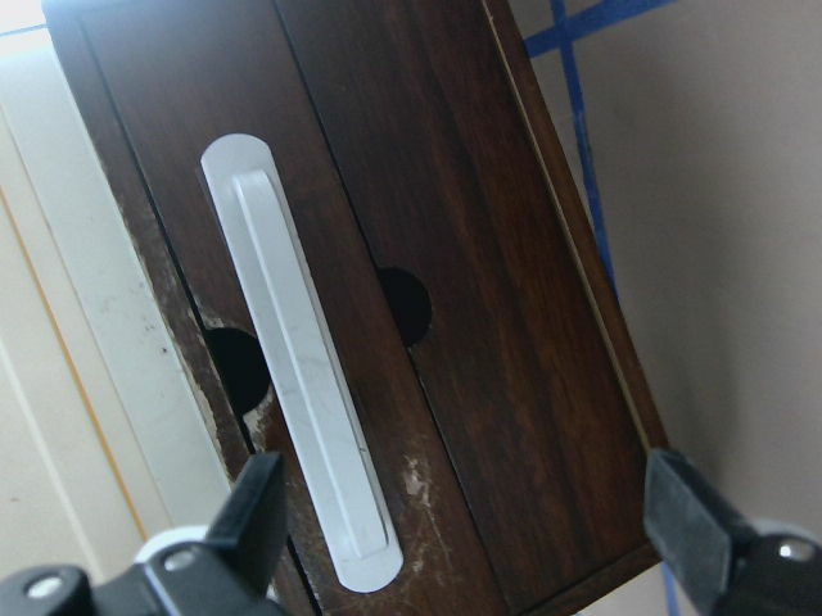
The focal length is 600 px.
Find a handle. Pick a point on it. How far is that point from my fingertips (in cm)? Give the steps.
Where the fingertips would meet: at (464, 451), depth: about 15.9 cm
Handle: at (302, 385), depth: about 23.4 cm
Forward = object depth - fingertip depth = 23.4 - 15.9 = 7.5 cm
Right of the fingertips: about -5.8 cm
Down from the fingertips: about -0.8 cm
Straight-line distance = sqrt(forward^2 + right^2 + down^2) = sqrt(7.5^2 + (-5.8)^2 + (-0.8)^2) = 9.5 cm
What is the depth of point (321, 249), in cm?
27.1
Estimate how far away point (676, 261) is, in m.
0.265
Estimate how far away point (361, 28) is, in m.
0.281
